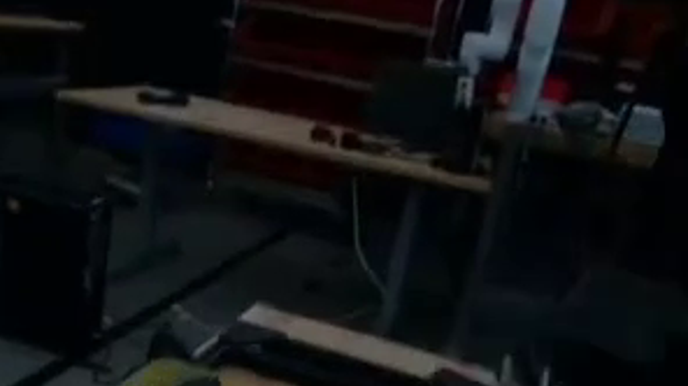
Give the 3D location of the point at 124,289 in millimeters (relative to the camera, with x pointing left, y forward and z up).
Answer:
(884, 2937, -385)

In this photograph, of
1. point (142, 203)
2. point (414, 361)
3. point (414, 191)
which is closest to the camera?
point (414, 361)

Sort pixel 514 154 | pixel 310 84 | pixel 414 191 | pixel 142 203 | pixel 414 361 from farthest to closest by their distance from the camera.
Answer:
pixel 310 84 > pixel 142 203 > pixel 414 191 > pixel 514 154 > pixel 414 361

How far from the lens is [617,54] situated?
3517 mm

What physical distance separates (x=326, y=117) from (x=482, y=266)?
1383mm

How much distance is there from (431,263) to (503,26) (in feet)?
3.30

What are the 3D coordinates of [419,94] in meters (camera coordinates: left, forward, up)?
(-0.281, 3.010, 0.371)

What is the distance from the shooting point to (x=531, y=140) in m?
2.50

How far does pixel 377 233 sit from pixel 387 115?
50.5cm

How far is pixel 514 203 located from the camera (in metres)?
2.65

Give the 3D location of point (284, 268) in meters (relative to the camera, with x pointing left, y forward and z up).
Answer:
(0.281, 3.499, -0.355)

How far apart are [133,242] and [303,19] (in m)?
1.38

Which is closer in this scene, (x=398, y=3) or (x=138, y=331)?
(x=138, y=331)

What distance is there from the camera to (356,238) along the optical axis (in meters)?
3.24

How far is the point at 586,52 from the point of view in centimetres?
352.0

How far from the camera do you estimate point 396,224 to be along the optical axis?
10.106 ft

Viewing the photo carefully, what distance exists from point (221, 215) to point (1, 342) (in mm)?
1870

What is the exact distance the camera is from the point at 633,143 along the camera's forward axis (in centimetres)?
232.0

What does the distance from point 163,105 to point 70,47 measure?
37.29 inches

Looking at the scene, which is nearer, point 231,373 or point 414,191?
point 231,373

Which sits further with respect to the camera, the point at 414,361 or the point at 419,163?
the point at 419,163

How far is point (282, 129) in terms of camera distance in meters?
3.00

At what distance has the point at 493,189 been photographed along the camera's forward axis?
2.60 metres
